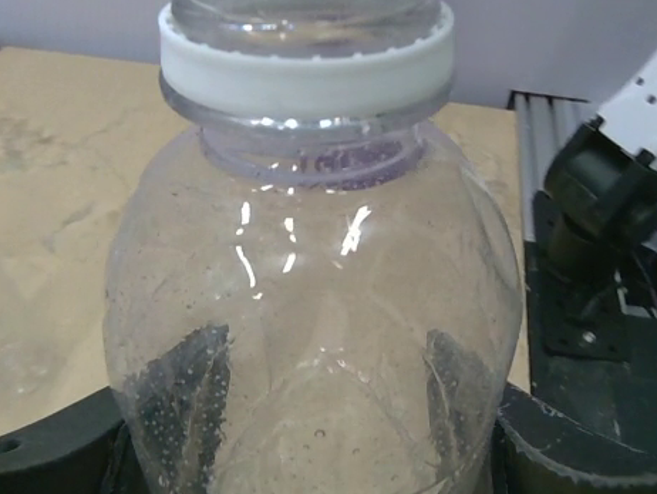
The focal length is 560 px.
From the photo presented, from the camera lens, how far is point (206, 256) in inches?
2.47

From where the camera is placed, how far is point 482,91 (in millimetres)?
719

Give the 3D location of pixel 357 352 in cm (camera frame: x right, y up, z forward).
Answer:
(0.3, -1.2, 6.1)

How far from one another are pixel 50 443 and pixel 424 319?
5.4cm

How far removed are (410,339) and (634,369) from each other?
452mm

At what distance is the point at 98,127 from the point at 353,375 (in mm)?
675

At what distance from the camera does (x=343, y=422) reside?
61 mm

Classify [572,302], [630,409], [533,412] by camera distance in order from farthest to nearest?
[572,302], [630,409], [533,412]

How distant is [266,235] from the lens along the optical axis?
2.42 inches

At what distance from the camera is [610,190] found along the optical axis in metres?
0.39

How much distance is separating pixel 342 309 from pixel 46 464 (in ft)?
0.13

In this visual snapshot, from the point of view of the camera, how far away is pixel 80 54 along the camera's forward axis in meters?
0.81

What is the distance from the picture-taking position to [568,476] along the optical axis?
60mm

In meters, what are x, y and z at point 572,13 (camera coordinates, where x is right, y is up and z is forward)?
(0.282, 0.270, 0.624)

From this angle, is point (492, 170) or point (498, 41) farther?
point (498, 41)

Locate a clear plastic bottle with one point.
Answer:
(313, 390)

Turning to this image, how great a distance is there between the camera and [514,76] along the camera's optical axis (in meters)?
0.69

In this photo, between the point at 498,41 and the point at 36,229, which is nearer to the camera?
the point at 36,229
